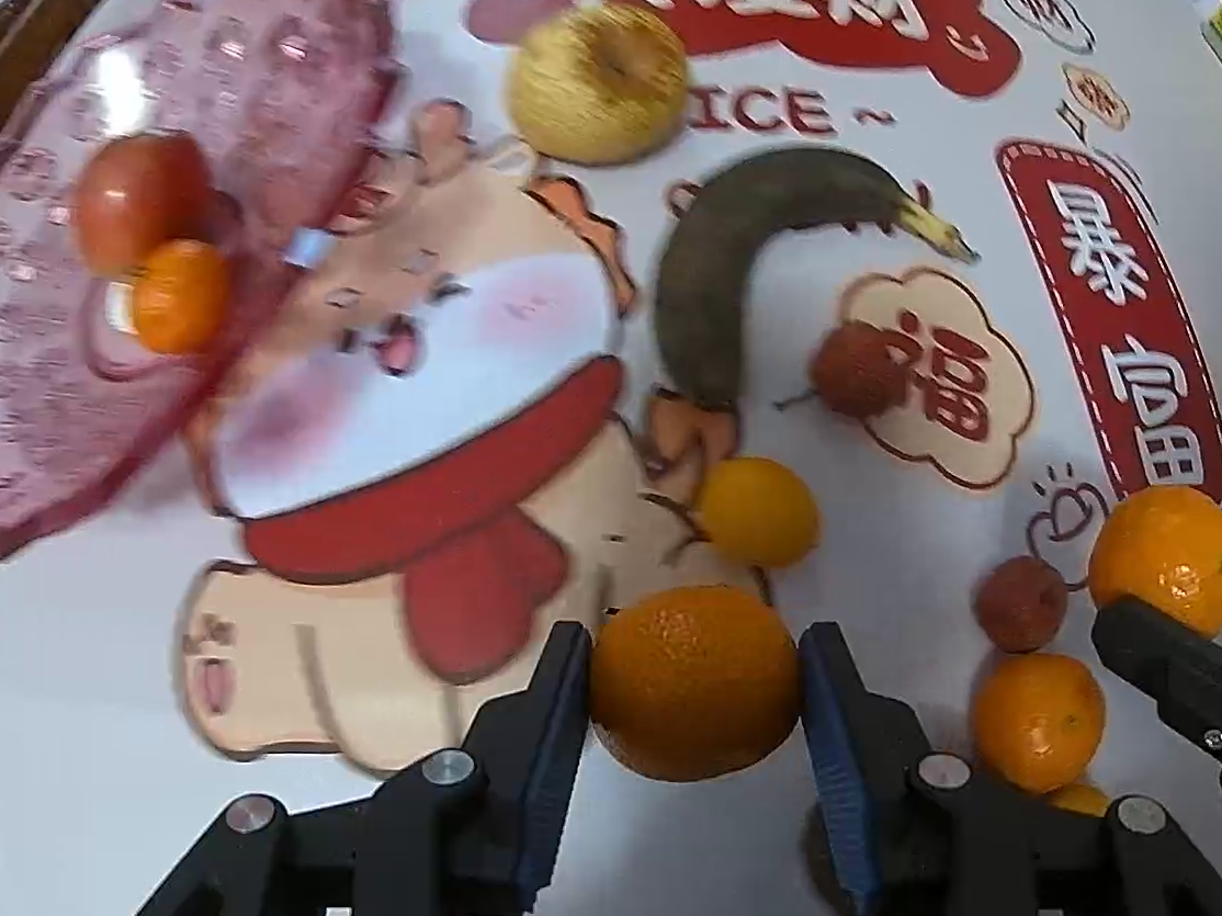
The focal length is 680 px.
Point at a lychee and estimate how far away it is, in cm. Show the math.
Pixel: (855, 372)
Opposite edges: (812, 357), (908, 384)
Size in the image = √((908 - 812)² + (384 - 357)²) = 100 px
Actual size ≈ 3.3 cm
Depth = focal length × actual size / size in the image = 680 × 3.3 / 100 = 22.4 cm
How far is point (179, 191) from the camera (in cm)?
18.8
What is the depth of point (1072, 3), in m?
0.358
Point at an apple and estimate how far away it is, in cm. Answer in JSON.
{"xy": [142, 200], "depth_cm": 17.7}
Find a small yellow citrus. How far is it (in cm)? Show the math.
Pixel: (758, 512)
Opposite edges: (696, 496), (820, 530)
Size in the image = √((820 - 696)² + (530 - 496)²) = 129 px
Actual size ≈ 3.8 cm
Depth = focal length × actual size / size in the image = 680 × 3.8 / 129 = 20.0 cm
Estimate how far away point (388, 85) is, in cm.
17.5
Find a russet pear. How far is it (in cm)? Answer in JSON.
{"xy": [599, 81], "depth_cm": 21.0}
